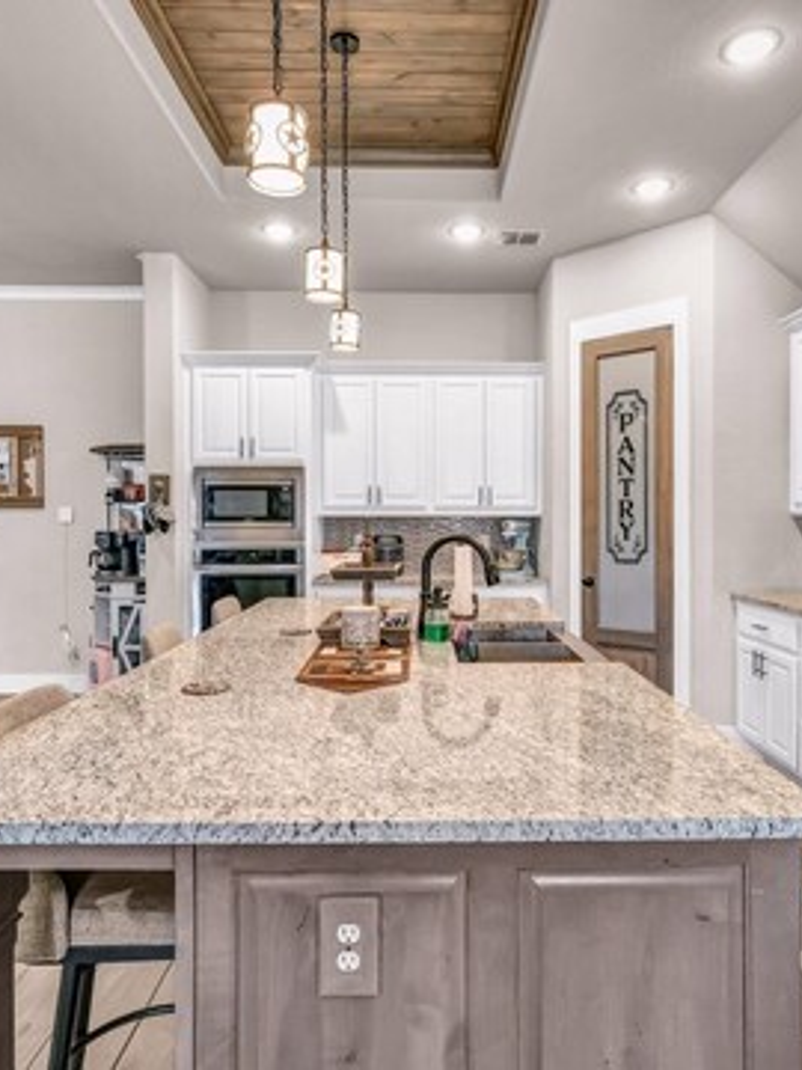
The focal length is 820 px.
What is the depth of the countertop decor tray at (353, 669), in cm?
191.5
